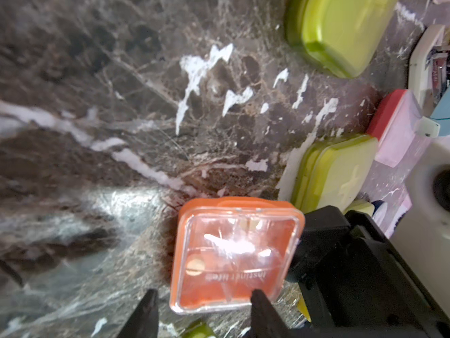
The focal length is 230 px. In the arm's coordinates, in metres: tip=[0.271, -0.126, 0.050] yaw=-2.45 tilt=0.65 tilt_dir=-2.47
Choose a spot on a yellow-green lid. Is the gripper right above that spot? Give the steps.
Yellow-green lid: pixel (340, 9)
Where the gripper would land: (173, 260)
Offset right in the image ≈ 0.089 m
Offset up in the image ≈ 0.103 m
Image right, in the arm's axes = (cos(yaw), sin(yaw)) = (cos(-2.45), sin(-2.45)) = (-0.770, -0.638)
Image up, in the arm's axes = (-sin(yaw), cos(yaw)) = (0.638, -0.770)
Move = offset right * image right + offset up * image up = 0.089 * (-0.770, -0.638) + 0.103 * (0.638, -0.770) = (-0.003, -0.136) m
Target = tip + move = (0.271, -0.126) + (-0.003, -0.136) = (0.268, -0.262) m
Distance to move = sqrt((-0.003)^2 + (-0.136)^2) = 0.136 m
Lined up (within 0.02 m)? 0.136 >= 0.02, so no
